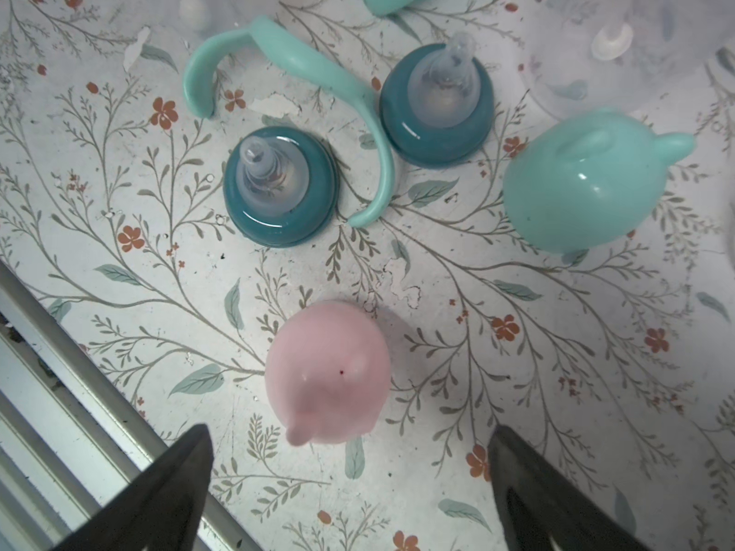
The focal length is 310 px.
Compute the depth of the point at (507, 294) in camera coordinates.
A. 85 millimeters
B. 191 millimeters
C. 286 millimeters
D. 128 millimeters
B
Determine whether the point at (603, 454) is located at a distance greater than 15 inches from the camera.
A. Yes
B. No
B
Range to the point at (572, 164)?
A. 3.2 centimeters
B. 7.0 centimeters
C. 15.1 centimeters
C
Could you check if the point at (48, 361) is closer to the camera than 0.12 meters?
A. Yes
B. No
B
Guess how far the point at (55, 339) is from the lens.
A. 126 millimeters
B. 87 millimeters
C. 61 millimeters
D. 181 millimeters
D
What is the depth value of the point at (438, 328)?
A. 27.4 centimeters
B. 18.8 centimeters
B
